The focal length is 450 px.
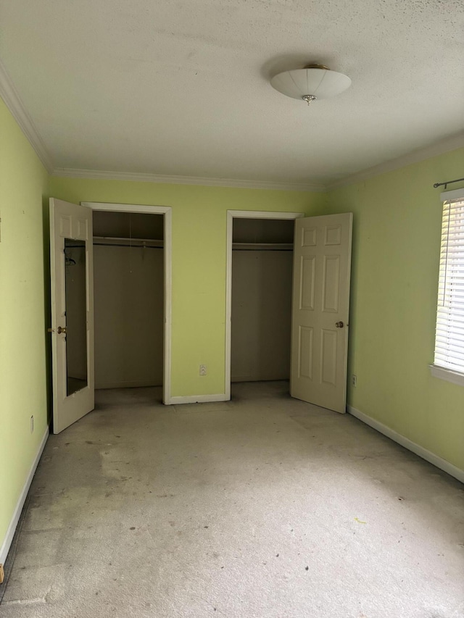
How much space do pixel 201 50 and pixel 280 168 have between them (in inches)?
95.0

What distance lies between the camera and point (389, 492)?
9.99ft

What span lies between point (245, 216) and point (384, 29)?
329 cm

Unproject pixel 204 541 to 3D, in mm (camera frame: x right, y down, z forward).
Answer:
(-151, 1291, 2471)

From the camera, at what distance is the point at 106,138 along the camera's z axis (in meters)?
3.34

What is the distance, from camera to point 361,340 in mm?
4527

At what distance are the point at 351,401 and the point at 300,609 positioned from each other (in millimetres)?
2902

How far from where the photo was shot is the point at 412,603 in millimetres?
2037

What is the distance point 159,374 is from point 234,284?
155 centimetres

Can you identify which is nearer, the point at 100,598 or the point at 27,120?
the point at 100,598

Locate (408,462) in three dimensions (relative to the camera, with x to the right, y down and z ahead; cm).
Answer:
(139, 121, 351)

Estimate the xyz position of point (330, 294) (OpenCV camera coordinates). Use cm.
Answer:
(106, -15, 476)

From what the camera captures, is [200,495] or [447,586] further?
[200,495]

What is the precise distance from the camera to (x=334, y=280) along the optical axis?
4.71 metres

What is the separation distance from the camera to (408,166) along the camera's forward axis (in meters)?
3.77

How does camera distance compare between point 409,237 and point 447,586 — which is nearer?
point 447,586

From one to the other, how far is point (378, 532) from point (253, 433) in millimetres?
1681

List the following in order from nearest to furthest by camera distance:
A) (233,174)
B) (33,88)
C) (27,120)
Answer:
(33,88) < (27,120) < (233,174)

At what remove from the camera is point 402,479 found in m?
3.23

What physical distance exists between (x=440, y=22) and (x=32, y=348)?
10.3 ft

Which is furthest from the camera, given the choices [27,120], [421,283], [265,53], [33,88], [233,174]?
[233,174]

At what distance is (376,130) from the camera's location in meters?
3.10

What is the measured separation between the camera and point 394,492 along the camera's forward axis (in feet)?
9.99
